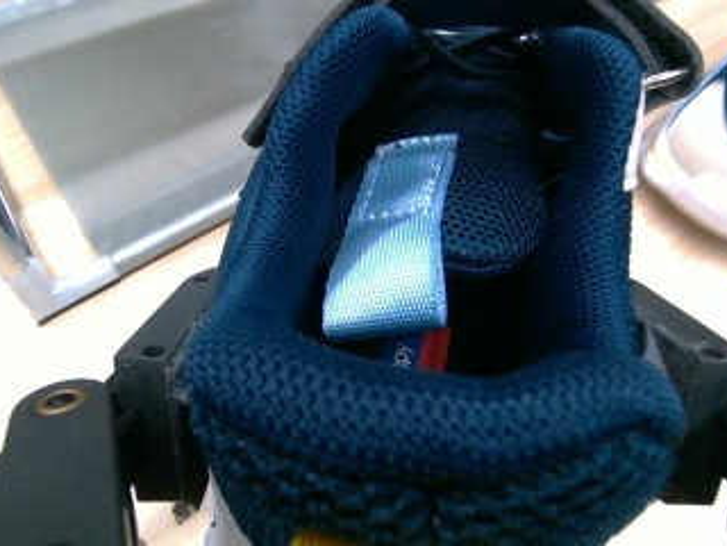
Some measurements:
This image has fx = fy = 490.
Next, the distance between point column 471, row 48 and the padded navy collar at column 589, row 226.
(a) 35 millimetres
(b) 19 millimetres
(c) 11 millimetres
a

Next, the distance between point column 157, row 217 and point column 516, row 80.
(a) 187 millimetres
(b) 369 millimetres
(c) 95 millimetres
(d) 48 millimetres
a

Next, the distance between point column 19, row 303 and point column 521, row 303.
(a) 297 millimetres
(b) 151 millimetres
(c) 212 millimetres
c

